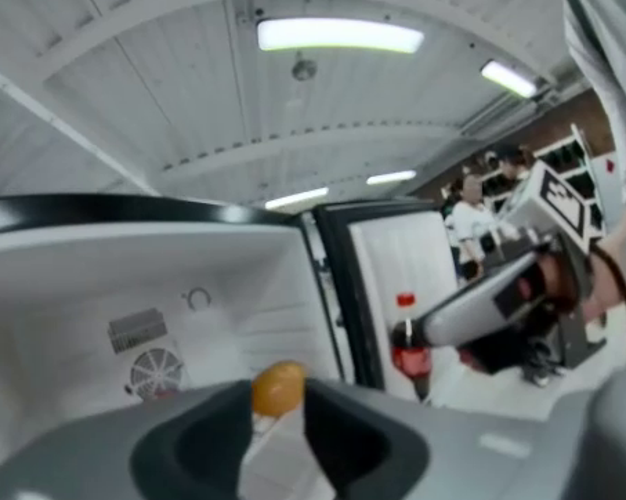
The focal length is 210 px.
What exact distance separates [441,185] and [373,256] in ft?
17.280

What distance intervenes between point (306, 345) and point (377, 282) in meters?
0.157

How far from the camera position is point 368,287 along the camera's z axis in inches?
12.28

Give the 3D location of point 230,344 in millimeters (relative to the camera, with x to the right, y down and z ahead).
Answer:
(-159, 186, 359)

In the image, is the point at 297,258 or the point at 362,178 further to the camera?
the point at 362,178

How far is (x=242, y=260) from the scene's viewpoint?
1.056 feet

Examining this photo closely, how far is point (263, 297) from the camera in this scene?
341 mm

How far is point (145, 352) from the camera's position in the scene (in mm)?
220

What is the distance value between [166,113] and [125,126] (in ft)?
1.349

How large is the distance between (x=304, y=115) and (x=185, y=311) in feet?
8.694

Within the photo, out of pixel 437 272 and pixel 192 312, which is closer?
pixel 192 312

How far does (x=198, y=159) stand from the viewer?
90.61 inches

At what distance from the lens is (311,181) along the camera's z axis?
13.747ft

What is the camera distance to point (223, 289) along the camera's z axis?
37.6 cm

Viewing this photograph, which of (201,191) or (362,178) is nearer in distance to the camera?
(201,191)

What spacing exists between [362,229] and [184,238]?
0.874ft

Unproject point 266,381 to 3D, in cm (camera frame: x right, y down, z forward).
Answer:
(-5.3, 16.0, 21.8)

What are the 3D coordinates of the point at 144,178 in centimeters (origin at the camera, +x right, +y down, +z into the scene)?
(-173.4, -82.1, 174.3)

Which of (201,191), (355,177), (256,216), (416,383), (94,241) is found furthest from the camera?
(355,177)

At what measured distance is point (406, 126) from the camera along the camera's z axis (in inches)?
119.35

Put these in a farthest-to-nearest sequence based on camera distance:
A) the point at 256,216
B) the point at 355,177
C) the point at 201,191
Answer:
1. the point at 355,177
2. the point at 201,191
3. the point at 256,216

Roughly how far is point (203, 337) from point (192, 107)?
215.5 centimetres

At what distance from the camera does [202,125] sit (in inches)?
72.37
